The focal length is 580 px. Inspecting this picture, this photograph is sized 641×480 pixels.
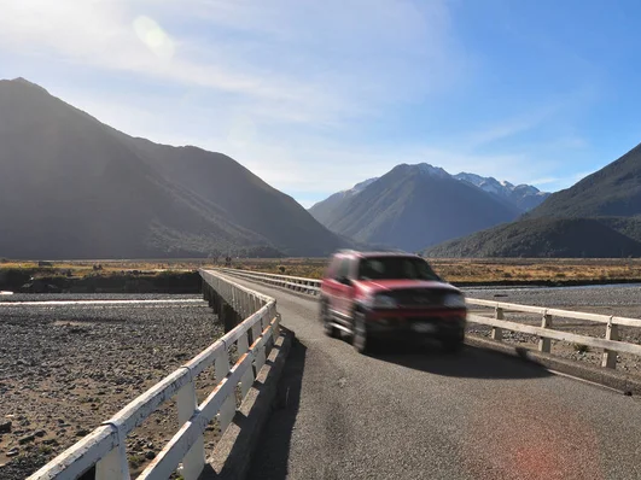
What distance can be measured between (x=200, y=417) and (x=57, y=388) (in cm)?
979

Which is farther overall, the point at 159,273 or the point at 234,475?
the point at 159,273

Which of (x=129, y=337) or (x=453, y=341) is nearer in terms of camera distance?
(x=453, y=341)

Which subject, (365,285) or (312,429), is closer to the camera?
(312,429)

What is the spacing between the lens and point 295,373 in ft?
31.4

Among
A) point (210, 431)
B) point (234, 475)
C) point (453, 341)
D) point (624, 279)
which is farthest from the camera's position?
point (624, 279)

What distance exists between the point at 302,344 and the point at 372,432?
7.10 metres

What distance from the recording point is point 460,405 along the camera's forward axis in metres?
6.93

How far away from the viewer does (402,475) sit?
4.72 meters

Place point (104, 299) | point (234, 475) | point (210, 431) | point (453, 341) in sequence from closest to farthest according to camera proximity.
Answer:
1. point (234, 475)
2. point (210, 431)
3. point (453, 341)
4. point (104, 299)

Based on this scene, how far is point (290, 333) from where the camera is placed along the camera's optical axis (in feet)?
42.9

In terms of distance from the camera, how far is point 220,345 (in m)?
5.70

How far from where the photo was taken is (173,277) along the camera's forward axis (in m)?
62.2

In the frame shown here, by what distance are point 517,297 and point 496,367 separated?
94.5 feet

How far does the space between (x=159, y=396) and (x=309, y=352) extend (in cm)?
804

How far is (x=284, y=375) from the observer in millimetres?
9383

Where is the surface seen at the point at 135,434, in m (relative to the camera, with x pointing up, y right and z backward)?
(-2.84, -2.69, -8.51)

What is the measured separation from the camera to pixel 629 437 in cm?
568

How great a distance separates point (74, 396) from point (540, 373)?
9017 mm

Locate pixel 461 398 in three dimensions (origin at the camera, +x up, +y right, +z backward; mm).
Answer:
(-2003, 1781, -7312)

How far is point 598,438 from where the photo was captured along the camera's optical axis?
562cm

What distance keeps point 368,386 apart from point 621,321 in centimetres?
401

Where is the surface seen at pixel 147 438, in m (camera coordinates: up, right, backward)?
(-2.81, -2.44, -8.28)
